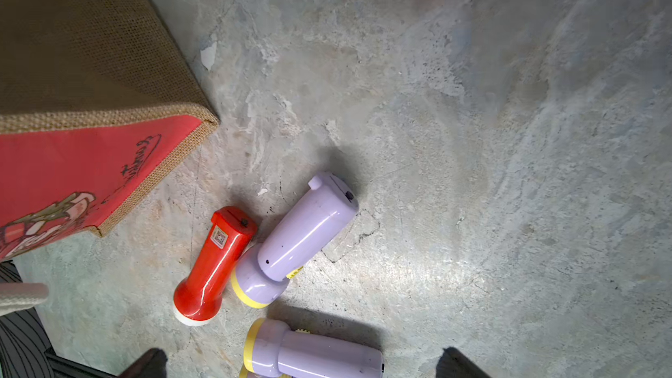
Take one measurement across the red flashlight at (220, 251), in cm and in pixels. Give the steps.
Real span ≈ 11.5 cm
Endpoints: (185, 323), (242, 210)
Apparent span = √((242 − 185)² + (323 − 210)²) = 127 px
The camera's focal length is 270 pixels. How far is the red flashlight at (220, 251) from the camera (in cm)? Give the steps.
Depth = focal length × real span / apparent span = 270 × 11.5 / 127 = 24.4 cm
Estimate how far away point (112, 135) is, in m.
0.18
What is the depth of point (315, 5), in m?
0.19
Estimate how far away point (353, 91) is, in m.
0.19
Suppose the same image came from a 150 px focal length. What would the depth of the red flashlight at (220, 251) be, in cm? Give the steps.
Depth = focal length × real span / apparent span = 150 × 11.5 / 127 = 13.6 cm
